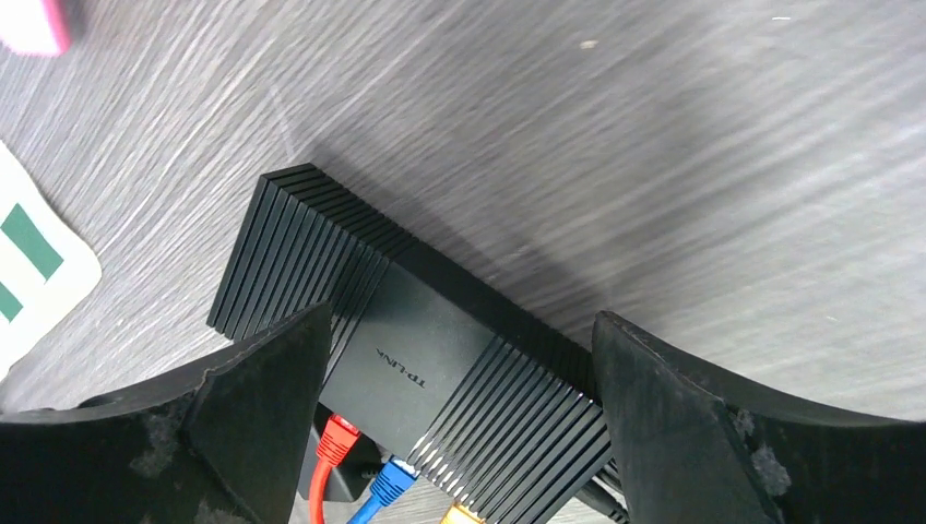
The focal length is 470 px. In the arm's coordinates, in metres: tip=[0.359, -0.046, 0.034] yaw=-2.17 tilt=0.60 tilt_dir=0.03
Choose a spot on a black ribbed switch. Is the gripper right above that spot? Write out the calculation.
Black ribbed switch: at (438, 349)
Spot straight below the gripper: (456, 316)
Error right in the image ≈ -0.002 m
Error up in the image ≈ -0.008 m
Image right, in the arm's axes = (cos(yaw), sin(yaw)) = (cos(-2.17), sin(-2.17)) = (-0.564, -0.826)
Image up, in the arm's axes = (-sin(yaw), cos(yaw)) = (0.826, -0.564)
Move = error right × image right + error up × image up = -0.002 × (-0.564, -0.826) + (-0.008) × (0.826, -0.564) = (-0.005, 0.006) m
Target = tip + move = (0.359, -0.046) + (-0.005, 0.006) = (0.354, -0.040) m
Length of the move = √((-0.005)² + 0.006²) = 0.008 m
Lined up (within 0.02 m)? 0.008 < 0.02, so yes
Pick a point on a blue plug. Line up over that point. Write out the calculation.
Blue plug: at (395, 480)
Spot straight below the gripper: (456, 316)
Error right in the image ≈ -0.022 m
Error up in the image ≈ -0.071 m
Image right, in the arm's axes = (cos(yaw), sin(yaw)) = (cos(-2.17), sin(-2.17)) = (-0.564, -0.826)
Image up, in the arm's axes = (-sin(yaw), cos(yaw)) = (0.826, -0.564)
Move = error right × image right + error up × image up = -0.022 × (-0.564, -0.826) + (-0.071) × (0.826, -0.564) = (-0.046, 0.058) m
Target = tip + move = (0.359, -0.046) + (-0.046, 0.058) = (0.313, 0.012) m
Length of the move = √((-0.046)² + 0.058²) = 0.074 m
Lined up already (within 0.02 m)? 0.074 ≥ 0.02, so no
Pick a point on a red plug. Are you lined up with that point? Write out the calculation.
Red plug: at (337, 435)
Spot straight below the gripper: (456, 316)
Error right in the image ≈ -0.043 m
Error up in the image ≈ -0.054 m
Image right, in the arm's axes = (cos(yaw), sin(yaw)) = (cos(-2.17), sin(-2.17)) = (-0.564, -0.826)
Image up, in the arm's axes = (-sin(yaw), cos(yaw)) = (0.826, -0.564)
Move = error right × image right + error up × image up = -0.043 × (-0.564, -0.826) + (-0.054) × (0.826, -0.564) = (-0.020, 0.066) m
Target = tip + move = (0.359, -0.046) + (-0.020, 0.066) = (0.339, 0.020) m
Length of the move = √((-0.020)² + 0.066²) = 0.069 m
Lined up (within 0.02 m)? 0.069 ≥ 0.02, so no
